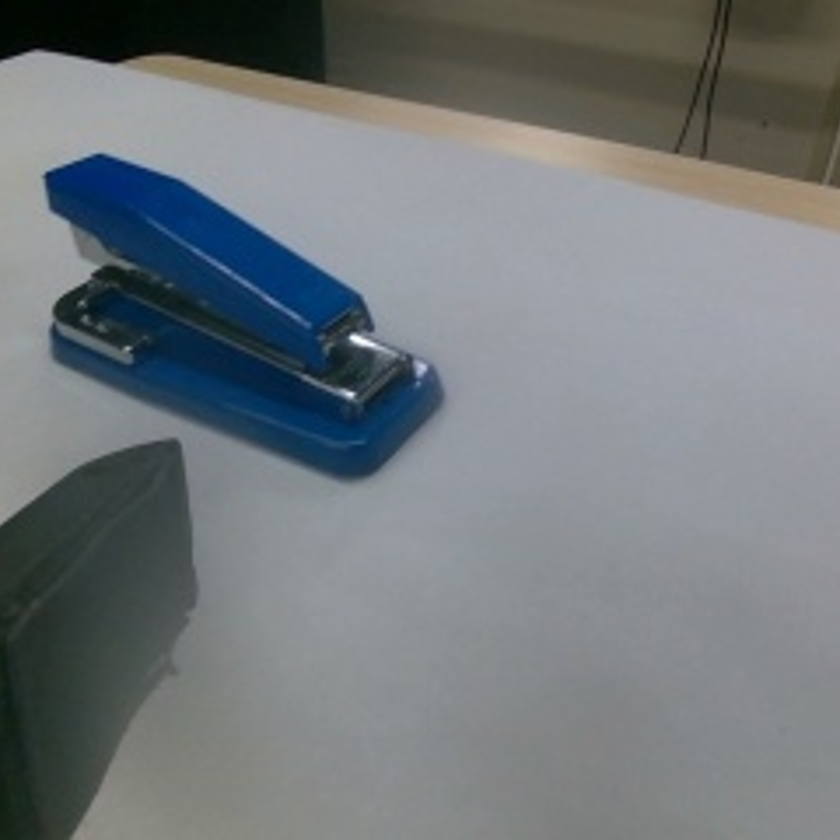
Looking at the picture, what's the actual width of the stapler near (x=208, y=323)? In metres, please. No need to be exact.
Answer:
Around 0.06 metres.
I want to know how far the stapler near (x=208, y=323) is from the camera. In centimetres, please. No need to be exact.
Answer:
Around 23 centimetres.
